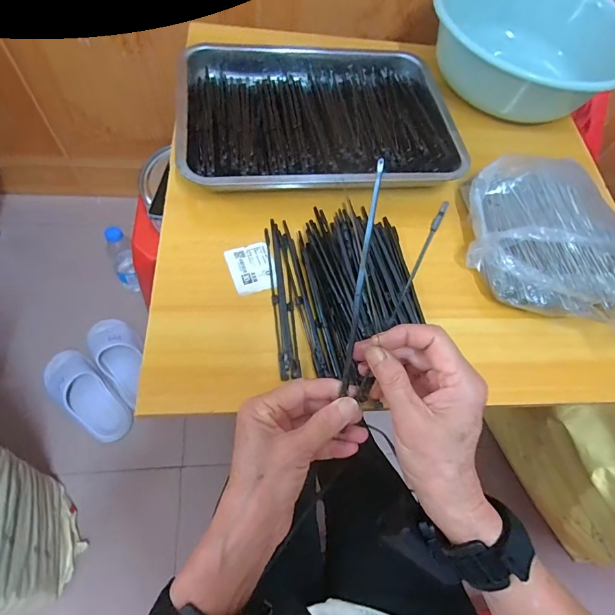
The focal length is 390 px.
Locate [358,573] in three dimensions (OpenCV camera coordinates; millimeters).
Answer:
(62, 323, 470)

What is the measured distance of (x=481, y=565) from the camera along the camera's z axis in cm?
24.2

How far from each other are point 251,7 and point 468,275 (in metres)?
0.59

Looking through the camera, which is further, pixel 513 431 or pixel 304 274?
pixel 513 431

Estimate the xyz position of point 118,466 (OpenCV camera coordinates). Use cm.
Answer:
(-37.5, 31.4, 76.7)

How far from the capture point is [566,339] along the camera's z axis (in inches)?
16.86

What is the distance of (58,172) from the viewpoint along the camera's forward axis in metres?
0.96

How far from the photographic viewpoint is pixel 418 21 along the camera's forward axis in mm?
686

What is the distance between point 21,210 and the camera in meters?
1.00

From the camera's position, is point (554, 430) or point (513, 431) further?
point (513, 431)

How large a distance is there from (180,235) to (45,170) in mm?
769

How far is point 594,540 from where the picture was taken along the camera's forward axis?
0.59m

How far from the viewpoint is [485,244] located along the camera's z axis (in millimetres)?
434

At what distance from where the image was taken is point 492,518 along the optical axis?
0.24m

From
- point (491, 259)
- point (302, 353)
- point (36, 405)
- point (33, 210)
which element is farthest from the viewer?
point (33, 210)

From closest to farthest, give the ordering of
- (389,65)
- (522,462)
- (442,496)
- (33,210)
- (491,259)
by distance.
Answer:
(442,496) < (491,259) < (389,65) < (522,462) < (33,210)

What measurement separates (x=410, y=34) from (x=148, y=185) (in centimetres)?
54.1

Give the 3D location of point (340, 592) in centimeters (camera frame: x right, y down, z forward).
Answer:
(3.8, 33.7, 45.7)

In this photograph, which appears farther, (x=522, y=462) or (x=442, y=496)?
(x=522, y=462)

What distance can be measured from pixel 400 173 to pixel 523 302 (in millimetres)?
202

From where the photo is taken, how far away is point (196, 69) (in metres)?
0.52

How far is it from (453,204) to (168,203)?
349 millimetres

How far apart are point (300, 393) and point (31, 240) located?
3.328 feet
